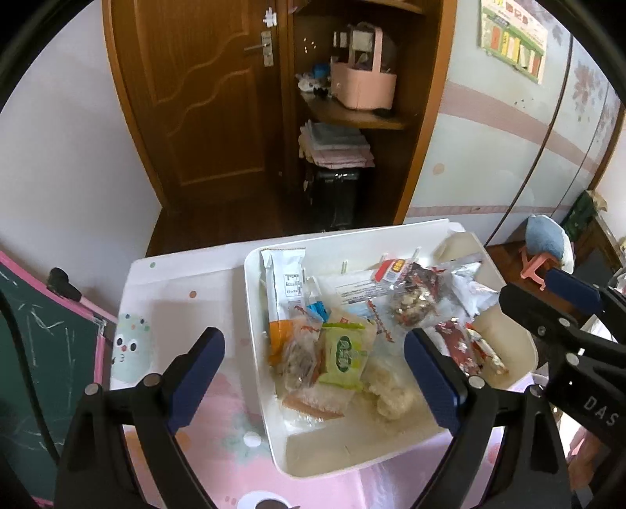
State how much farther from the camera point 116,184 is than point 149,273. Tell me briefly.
Looks like 0.474 m.

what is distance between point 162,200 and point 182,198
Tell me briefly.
I get 0.140 m.

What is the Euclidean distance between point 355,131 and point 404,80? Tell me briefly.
Straight line: 0.458 m.

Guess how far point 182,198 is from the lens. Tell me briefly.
It's 1.357 m away.

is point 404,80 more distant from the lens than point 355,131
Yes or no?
No.

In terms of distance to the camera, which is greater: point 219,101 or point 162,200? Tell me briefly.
It would be point 162,200.

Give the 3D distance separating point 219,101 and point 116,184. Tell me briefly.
Estimated: 0.655 m.

